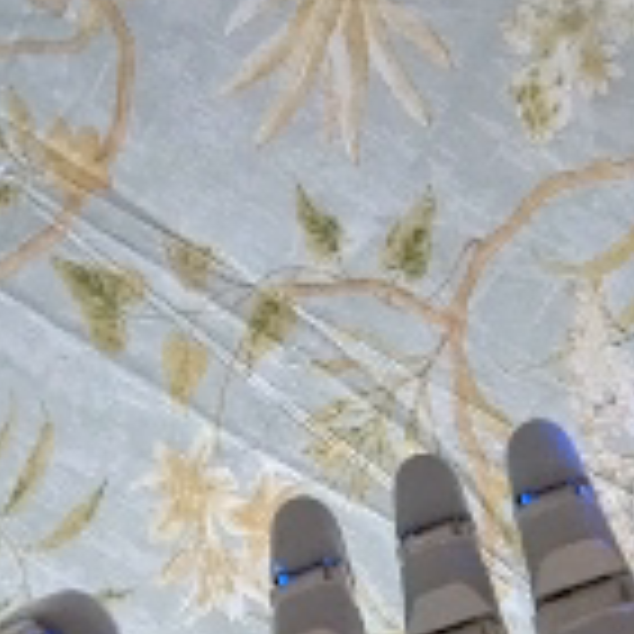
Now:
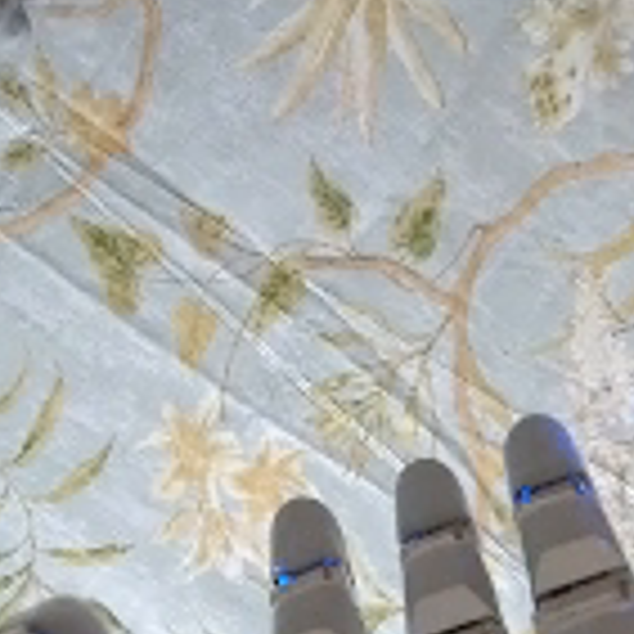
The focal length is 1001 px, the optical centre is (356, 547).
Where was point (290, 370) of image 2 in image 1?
[284, 401]
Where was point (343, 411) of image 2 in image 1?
[341, 438]
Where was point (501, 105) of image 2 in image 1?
[489, 118]
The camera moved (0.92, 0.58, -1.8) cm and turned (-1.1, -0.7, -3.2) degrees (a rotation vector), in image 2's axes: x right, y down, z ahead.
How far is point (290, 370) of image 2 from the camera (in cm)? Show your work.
Match in image 1: (284, 401)
Lens distortion: small, but non-square pixels can throw off triangulation
Estimated depth ≈ 58.2 cm
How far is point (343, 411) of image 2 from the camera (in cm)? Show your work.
Match in image 1: (341, 438)
Lens distortion: small, but non-square pixels can throw off triangulation
Estimated depth ≈ 58.5 cm
